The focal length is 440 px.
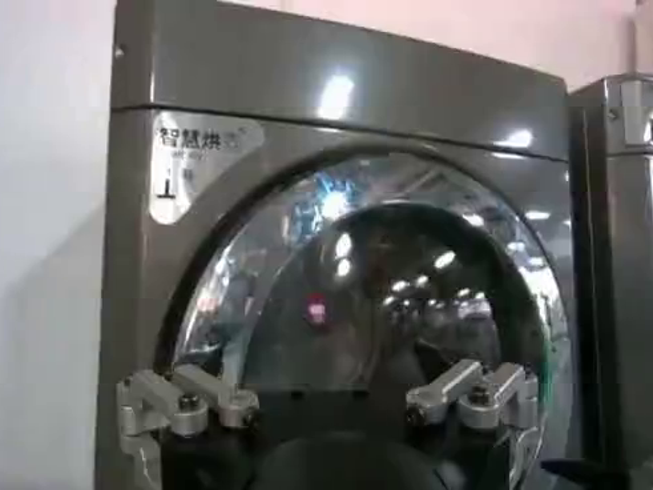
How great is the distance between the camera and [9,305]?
3.207ft

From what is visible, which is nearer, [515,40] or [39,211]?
[39,211]

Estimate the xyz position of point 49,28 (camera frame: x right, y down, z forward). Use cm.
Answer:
(-68.3, -53.4, 104.6)

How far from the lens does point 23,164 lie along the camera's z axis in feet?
3.294

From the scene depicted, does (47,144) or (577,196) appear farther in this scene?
(47,144)

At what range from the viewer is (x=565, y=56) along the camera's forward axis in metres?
1.877

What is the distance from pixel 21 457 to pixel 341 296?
36.93 inches

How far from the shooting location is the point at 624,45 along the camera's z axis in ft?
6.718

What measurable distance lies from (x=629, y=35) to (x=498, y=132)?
2002 mm

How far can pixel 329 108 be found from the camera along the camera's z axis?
0.520 metres

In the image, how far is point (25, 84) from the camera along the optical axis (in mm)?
1016

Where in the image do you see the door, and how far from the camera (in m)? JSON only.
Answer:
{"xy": [369, 294], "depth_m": 0.577}

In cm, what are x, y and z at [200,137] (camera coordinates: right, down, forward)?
(-13.6, -11.5, 46.6)

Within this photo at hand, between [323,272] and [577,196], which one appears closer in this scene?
[323,272]

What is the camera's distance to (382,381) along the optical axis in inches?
22.18

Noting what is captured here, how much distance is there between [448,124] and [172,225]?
1.229 ft

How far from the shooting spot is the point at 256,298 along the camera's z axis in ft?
1.597

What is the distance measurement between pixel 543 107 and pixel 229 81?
46.4 cm
